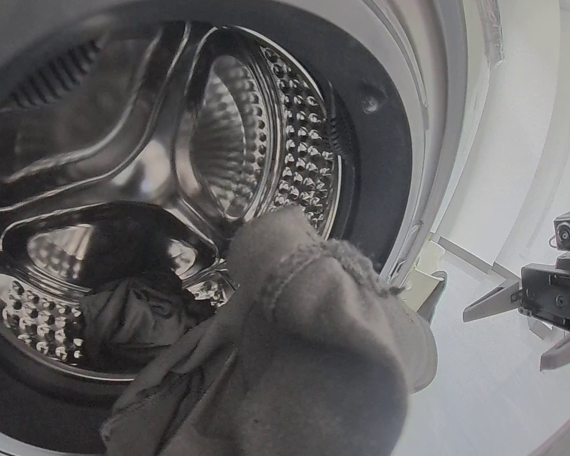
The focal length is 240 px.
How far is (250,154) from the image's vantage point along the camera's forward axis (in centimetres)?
41.3

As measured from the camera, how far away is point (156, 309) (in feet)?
1.047

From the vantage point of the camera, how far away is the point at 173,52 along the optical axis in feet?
0.812

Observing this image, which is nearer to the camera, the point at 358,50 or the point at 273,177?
the point at 358,50

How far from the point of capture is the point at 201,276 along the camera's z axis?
0.442 meters

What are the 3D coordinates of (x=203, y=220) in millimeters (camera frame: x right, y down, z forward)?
(-142, -13, 398)

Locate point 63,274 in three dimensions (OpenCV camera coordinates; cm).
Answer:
(-33.7, 7.5, 26.7)

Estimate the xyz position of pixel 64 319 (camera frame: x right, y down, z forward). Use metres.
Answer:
(-0.307, 0.134, 0.238)

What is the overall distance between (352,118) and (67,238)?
0.388m

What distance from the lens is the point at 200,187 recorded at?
360 millimetres

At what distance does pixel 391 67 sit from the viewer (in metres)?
0.084

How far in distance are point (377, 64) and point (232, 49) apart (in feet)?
1.072

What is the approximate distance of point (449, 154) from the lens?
0.635 ft

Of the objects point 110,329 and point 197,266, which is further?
point 197,266

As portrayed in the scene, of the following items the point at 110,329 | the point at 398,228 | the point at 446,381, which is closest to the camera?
the point at 398,228

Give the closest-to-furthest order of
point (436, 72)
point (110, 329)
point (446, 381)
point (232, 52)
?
point (436, 72) → point (110, 329) → point (232, 52) → point (446, 381)

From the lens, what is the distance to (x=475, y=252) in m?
1.811

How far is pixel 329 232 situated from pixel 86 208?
320mm

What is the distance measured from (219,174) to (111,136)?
185mm

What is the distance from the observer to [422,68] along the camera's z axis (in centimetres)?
11.5

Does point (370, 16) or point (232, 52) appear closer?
point (370, 16)

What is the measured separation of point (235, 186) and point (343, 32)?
1.260 feet

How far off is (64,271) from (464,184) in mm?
2423
